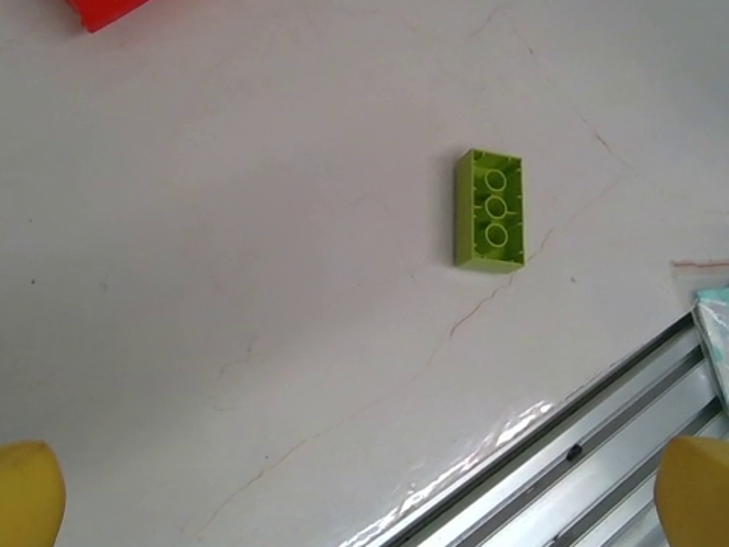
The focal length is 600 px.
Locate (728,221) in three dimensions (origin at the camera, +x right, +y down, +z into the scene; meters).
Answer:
(0.243, -0.035, 0.401)

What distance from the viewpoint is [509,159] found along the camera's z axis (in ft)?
1.09

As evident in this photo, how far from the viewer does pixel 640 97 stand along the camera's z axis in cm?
40.4

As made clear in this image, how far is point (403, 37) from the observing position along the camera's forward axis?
0.36m

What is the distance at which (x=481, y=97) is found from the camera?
36.3cm

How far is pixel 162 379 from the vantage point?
27.1 centimetres

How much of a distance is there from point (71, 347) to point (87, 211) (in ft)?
0.21

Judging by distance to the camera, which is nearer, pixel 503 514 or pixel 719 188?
pixel 503 514

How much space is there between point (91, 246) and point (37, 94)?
0.08 m

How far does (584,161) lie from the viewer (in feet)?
1.23

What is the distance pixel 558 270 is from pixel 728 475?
28.0cm

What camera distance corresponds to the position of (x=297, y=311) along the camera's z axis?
0.30 metres

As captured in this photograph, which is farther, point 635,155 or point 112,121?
point 635,155

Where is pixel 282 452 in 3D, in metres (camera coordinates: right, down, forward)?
(-0.038, 0.083, 0.280)

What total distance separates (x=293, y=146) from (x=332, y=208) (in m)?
0.04

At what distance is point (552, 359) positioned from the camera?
1.102 ft

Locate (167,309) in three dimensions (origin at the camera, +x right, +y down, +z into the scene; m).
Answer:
(-0.093, 0.017, 0.279)

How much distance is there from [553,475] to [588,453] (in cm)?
2.5

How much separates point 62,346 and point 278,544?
0.13 meters

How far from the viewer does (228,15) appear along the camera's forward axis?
0.32m

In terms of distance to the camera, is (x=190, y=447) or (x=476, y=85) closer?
(x=190, y=447)

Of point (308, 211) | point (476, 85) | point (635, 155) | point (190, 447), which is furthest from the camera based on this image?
point (635, 155)

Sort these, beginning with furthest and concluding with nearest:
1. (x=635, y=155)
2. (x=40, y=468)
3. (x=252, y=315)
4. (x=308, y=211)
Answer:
(x=635, y=155)
(x=308, y=211)
(x=252, y=315)
(x=40, y=468)
